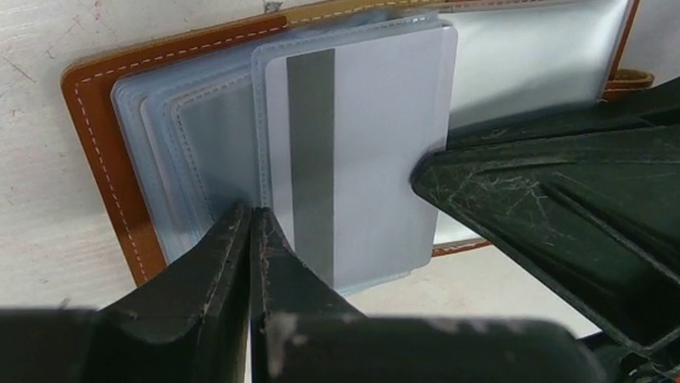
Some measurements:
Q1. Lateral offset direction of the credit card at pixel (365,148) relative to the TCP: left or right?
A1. right

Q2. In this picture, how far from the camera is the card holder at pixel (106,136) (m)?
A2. 0.138 m

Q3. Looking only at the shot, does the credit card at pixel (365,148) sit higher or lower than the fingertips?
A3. higher

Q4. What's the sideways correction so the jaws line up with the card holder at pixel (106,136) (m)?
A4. 0.037 m to the left

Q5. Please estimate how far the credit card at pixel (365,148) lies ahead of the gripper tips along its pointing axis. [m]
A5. 0.016 m

